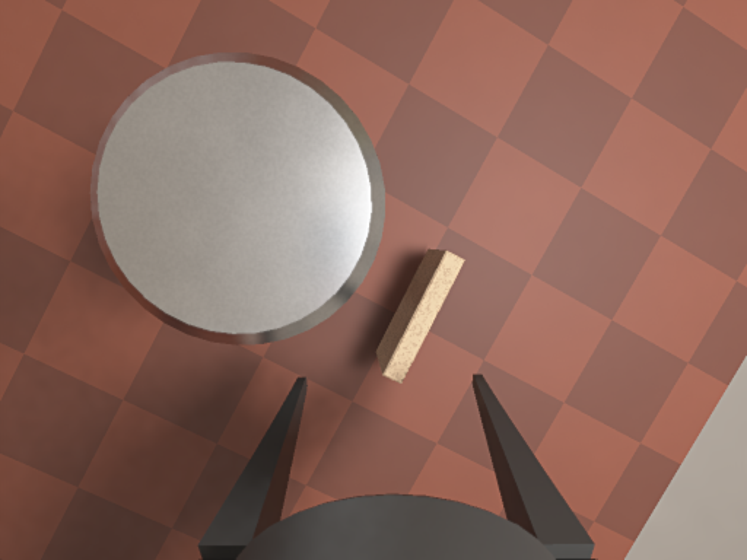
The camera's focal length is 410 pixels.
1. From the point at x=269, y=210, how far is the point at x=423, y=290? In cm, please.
9.5
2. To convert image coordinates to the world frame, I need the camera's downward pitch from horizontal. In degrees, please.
83
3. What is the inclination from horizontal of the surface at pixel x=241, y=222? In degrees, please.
0
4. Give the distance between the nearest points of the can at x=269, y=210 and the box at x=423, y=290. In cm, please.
3.2
